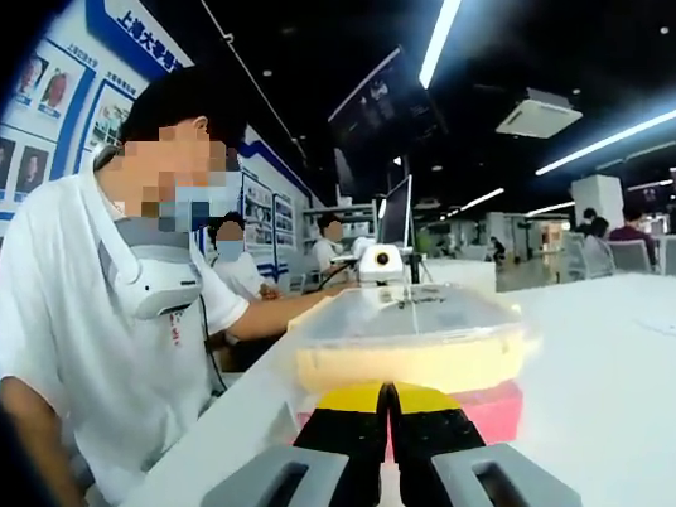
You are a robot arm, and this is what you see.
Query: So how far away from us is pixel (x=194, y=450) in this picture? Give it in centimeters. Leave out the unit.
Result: 14.7
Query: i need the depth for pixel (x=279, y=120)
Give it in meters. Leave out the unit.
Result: 3.318
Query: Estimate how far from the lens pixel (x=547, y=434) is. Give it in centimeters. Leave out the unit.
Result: 11.2
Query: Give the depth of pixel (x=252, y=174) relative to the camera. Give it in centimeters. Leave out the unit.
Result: 310.3
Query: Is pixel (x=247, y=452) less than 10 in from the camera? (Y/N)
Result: Y
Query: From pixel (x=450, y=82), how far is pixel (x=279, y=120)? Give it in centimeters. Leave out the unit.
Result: 226.4
